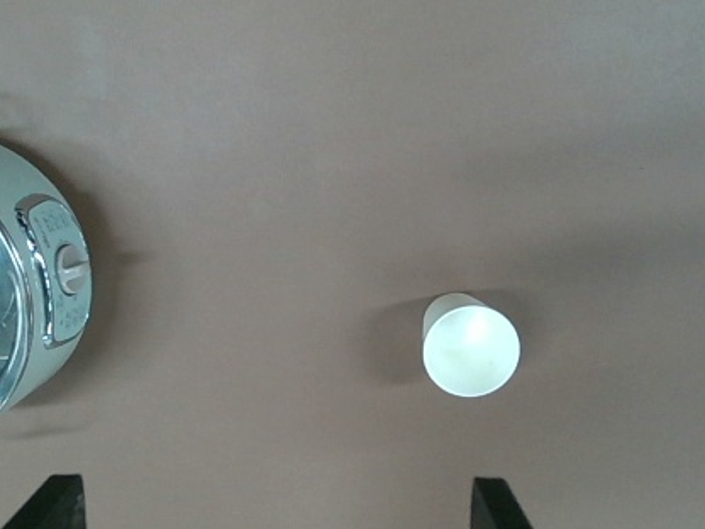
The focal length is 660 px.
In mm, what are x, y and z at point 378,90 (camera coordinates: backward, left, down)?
(-570, -22, -150)

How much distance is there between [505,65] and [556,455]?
36.9cm

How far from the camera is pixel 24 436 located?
0.634 metres

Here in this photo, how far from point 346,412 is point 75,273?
0.280 metres

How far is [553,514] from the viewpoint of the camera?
0.658 meters

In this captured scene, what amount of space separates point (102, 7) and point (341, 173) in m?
0.250

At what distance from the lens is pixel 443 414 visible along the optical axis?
0.634m

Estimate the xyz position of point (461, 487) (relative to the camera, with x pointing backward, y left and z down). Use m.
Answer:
(-0.651, -0.107, 0.219)

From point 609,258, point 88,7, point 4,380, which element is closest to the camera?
point 4,380

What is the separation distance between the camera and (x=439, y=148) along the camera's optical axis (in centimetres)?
58.1

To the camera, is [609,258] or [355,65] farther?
[609,258]

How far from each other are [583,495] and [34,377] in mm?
521

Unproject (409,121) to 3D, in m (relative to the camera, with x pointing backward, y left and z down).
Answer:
(-0.576, -0.049, -0.125)

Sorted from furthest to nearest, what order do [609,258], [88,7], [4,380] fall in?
[609,258] → [88,7] → [4,380]

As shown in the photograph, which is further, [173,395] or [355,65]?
[173,395]

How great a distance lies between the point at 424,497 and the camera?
65.3cm

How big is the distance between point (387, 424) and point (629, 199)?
303 millimetres

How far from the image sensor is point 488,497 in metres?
0.140

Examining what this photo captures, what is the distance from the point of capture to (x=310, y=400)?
2.066 feet

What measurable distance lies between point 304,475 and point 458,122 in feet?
1.201

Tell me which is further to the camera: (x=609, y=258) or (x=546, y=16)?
(x=609, y=258)

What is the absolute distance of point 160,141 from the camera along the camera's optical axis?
22.68 inches

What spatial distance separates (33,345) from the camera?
18.98 inches
